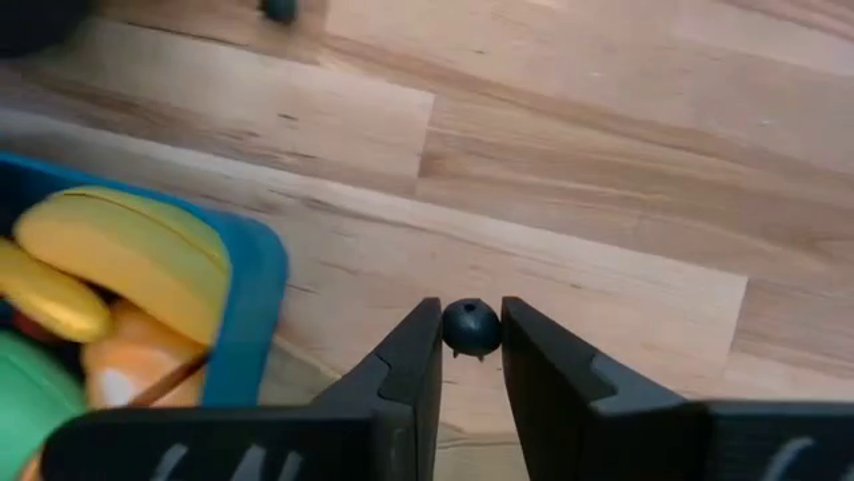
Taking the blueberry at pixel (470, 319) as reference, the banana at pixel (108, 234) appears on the left side in the photo.
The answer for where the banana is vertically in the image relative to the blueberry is up.
